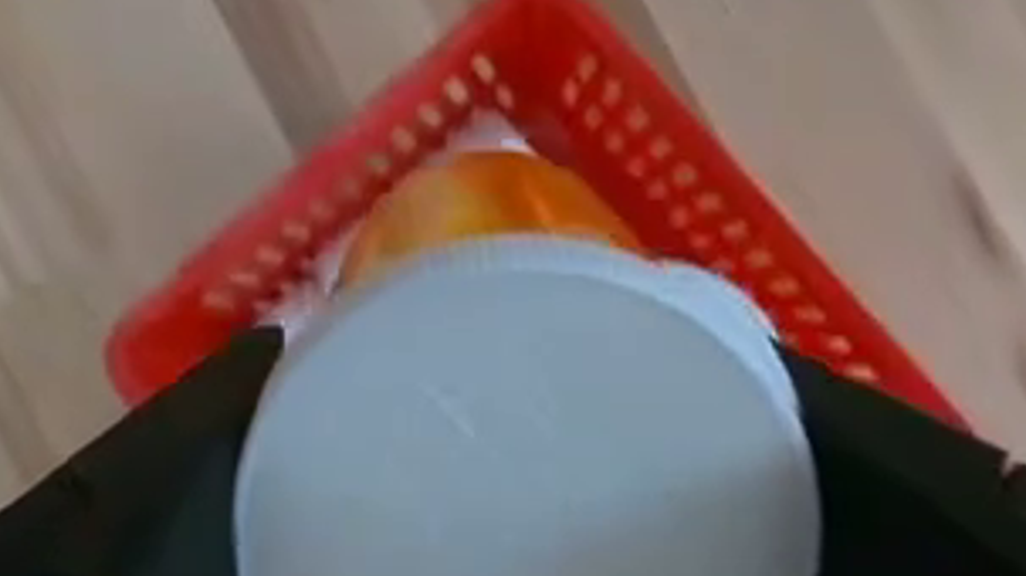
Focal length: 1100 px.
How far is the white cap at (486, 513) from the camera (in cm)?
8.0
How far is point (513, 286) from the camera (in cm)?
7.8
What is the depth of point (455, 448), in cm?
7.9
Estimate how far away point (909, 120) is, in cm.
24.6
